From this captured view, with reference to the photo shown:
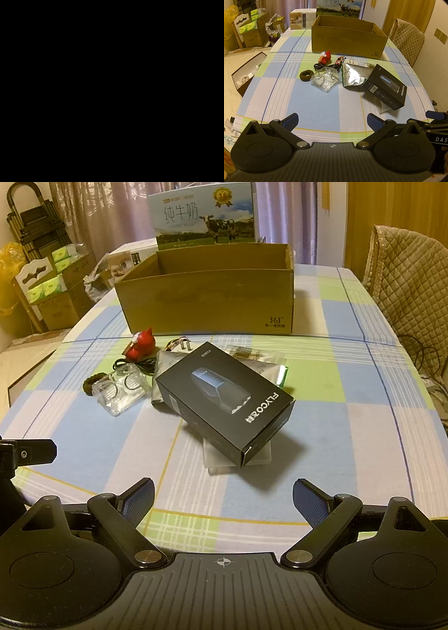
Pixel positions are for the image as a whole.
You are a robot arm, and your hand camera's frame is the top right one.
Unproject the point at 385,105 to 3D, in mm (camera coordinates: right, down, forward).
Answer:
(148, 44, 286)

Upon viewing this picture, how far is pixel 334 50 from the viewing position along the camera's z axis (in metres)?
0.449

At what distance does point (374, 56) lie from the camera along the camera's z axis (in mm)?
475

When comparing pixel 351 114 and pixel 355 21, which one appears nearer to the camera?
pixel 351 114

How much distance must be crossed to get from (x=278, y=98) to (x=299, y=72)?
12.8 cm

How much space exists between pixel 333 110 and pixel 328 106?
0.020 metres

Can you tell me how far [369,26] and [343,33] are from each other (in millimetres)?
273

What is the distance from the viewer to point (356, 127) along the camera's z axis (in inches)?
10.62

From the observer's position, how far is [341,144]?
2.40 inches

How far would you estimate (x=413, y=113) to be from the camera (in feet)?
1.020

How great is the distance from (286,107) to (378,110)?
0.278 m

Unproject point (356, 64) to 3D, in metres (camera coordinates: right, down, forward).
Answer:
(0.070, -0.090, 0.353)

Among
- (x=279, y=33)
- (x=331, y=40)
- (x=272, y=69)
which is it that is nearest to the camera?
(x=272, y=69)

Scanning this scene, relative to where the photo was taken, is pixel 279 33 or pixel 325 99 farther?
pixel 279 33

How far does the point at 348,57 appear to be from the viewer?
46.3cm

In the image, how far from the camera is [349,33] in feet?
1.244

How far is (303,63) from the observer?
0.407 metres
